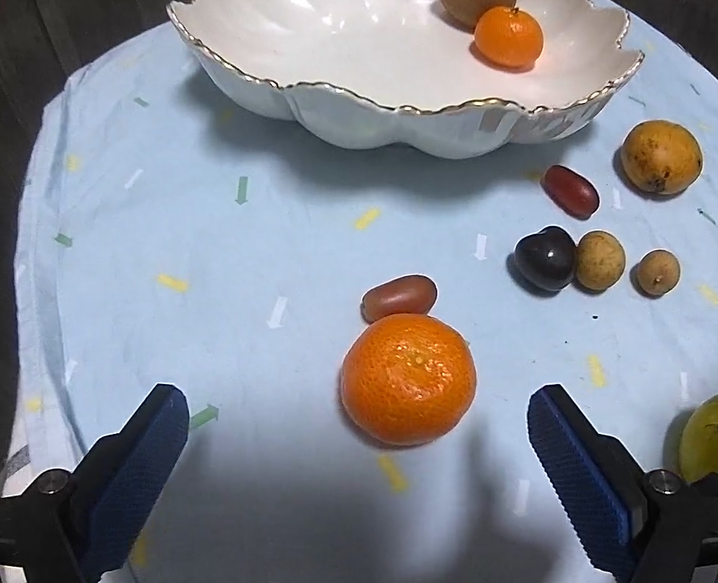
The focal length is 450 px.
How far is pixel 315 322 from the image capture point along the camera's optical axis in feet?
0.592

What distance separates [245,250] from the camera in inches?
7.71

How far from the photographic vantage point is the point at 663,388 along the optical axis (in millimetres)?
166

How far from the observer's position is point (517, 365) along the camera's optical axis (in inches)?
6.84

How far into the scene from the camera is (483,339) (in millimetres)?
180

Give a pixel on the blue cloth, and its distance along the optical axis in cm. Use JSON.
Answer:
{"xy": [245, 265], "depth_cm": 19.2}

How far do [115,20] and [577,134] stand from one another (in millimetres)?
442

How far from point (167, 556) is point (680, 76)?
487mm

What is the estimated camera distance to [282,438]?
6.14 inches

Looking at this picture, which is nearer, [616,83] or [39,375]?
[39,375]

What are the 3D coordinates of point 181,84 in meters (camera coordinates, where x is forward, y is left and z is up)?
(0.258, 0.118, 0.135)

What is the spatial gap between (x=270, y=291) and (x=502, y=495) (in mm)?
123

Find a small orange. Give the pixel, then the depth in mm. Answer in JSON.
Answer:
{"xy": [508, 36], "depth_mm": 245}

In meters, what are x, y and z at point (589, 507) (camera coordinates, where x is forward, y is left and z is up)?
(0.074, -0.046, -0.044)

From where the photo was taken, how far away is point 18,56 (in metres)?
0.278

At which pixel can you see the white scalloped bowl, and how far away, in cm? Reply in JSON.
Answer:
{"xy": [333, 8], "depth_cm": 29.8}

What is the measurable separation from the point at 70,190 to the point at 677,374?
1.062 feet

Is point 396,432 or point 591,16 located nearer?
point 396,432

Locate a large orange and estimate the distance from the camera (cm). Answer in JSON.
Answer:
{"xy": [406, 380], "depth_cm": 13.6}

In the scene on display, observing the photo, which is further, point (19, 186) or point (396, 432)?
point (19, 186)

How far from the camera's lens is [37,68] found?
0.304 m
